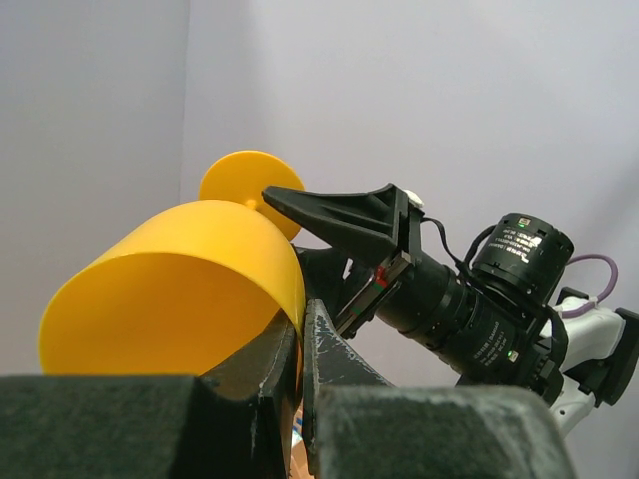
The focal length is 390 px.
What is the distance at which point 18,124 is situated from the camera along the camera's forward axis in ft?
2.030

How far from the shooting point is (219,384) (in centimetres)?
7.2

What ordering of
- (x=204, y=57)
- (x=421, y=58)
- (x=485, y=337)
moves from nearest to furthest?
(x=485, y=337)
(x=421, y=58)
(x=204, y=57)

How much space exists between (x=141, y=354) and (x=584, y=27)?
754 millimetres

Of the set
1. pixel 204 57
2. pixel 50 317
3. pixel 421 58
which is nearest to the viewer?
pixel 50 317

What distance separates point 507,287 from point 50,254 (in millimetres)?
770

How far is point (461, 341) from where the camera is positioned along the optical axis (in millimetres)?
263

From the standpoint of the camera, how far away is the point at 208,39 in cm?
84.8

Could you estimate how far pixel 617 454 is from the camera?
0.643 meters

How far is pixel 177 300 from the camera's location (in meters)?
0.159

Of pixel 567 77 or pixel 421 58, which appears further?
pixel 421 58

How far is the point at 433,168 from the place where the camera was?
71.8 centimetres

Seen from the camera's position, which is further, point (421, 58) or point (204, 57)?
point (204, 57)

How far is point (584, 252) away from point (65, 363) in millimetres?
743

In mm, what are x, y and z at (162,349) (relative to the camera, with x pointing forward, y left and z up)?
(153, 62, -43)

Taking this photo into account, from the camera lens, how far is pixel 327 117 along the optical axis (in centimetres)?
77.7

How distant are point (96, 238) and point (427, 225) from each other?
66.1 centimetres

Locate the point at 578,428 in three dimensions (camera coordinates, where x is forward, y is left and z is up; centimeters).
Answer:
(66.1, -45.2, -33.0)

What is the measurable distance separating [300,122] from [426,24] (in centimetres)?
29.2

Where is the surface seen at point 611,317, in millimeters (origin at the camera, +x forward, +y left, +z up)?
(437, -337, -90)

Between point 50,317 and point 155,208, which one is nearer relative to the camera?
point 50,317

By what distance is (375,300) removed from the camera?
238 millimetres

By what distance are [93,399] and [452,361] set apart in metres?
0.276
